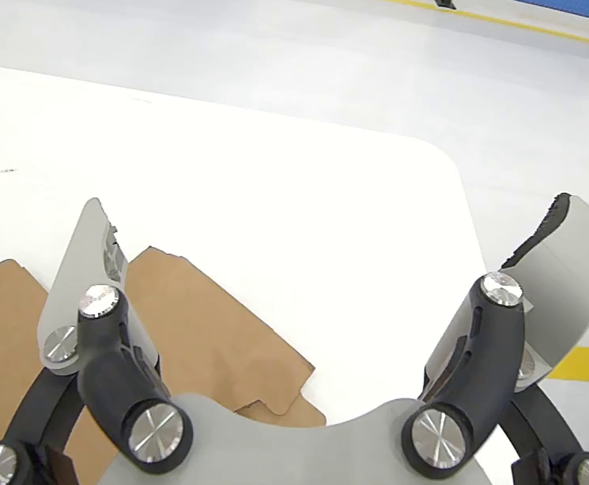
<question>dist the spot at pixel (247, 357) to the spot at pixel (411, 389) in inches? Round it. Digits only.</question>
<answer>4</answer>
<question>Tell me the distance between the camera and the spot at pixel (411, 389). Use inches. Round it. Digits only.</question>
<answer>11</answer>
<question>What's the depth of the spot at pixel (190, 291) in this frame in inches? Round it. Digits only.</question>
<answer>12</answer>
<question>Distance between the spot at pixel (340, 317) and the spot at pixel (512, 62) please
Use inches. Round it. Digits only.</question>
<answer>103</answer>
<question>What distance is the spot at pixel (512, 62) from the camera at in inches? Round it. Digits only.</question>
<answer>86</answer>
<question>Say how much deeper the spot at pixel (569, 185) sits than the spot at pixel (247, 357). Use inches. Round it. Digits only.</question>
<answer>53</answer>
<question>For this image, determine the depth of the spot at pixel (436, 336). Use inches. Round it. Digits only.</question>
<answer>12</answer>
